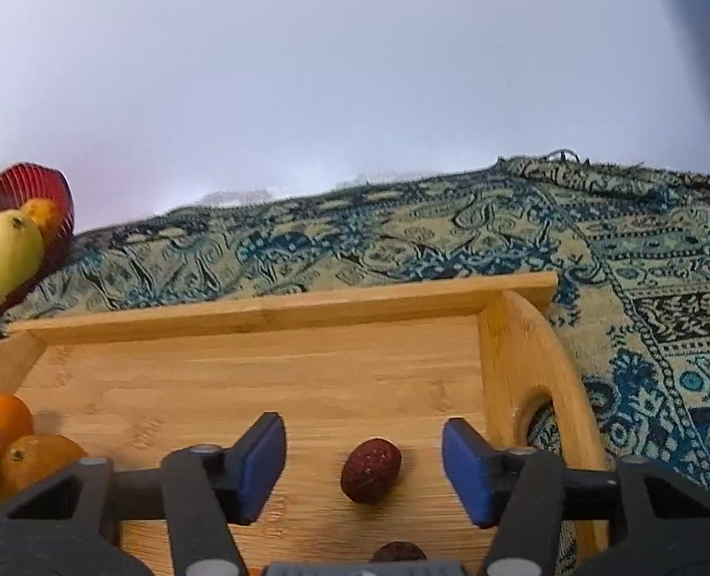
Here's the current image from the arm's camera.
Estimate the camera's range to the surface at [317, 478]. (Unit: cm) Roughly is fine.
The camera is 20 centimetres from the surface at [317, 478].
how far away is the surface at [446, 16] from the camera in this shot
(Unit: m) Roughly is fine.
Its depth is about 0.48 metres.
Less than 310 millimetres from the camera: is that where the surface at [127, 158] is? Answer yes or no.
No
